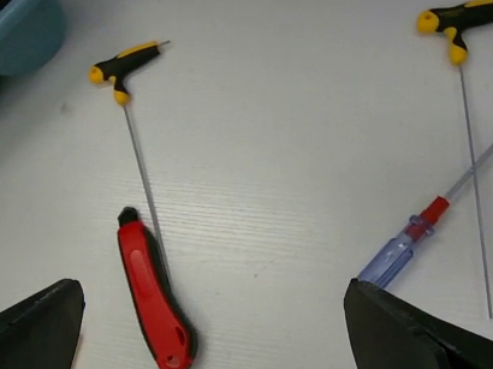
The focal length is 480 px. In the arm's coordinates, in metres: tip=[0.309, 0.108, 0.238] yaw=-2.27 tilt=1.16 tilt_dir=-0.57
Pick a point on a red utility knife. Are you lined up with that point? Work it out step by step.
Red utility knife: at (155, 298)
Going straight down, the gripper lands at: (305, 332)
Offset right in the picture ≈ -0.118 m
Offset up in the picture ≈ 0.028 m
Picture right, in the arm's axes = (cos(yaw), sin(yaw)) = (cos(-2.27), sin(-2.27)) = (-0.644, -0.765)
Picture up, in the arm's axes = (-sin(yaw), cos(yaw)) = (0.765, -0.644)
Move = offset right × picture right + offset up × picture up = -0.118 × (-0.644, -0.765) + 0.028 × (0.765, -0.644) = (0.097, 0.072) m
Goal = tip + move = (0.309, 0.108) + (0.097, 0.072) = (0.406, 0.180) m
Length of the move = √(0.097² + 0.072²) = 0.121 m
Lined up (within 0.02 m)? 0.121 ≥ 0.02, so no
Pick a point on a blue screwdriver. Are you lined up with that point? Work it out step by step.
Blue screwdriver: at (405, 238)
Going straight down, the gripper lands at: (305, 332)
Offset right in the picture ≈ 0.078 m
Offset up in the picture ≈ 0.064 m
Picture right, in the arm's axes = (cos(yaw), sin(yaw)) = (cos(-2.27), sin(-2.27)) = (-0.644, -0.765)
Picture up, in the arm's axes = (-sin(yaw), cos(yaw)) = (0.765, -0.644)
Move = offset right × picture right + offset up × picture up = 0.078 × (-0.644, -0.765) + 0.064 × (0.765, -0.644) = (-0.001, -0.101) m
Goal = tip + move = (0.309, 0.108) + (-0.001, -0.101) = (0.308, 0.007) m
Length of the move = √((-0.001)² + (-0.101)²) = 0.101 m
Lined up (within 0.02 m)? 0.101 ≥ 0.02, so no
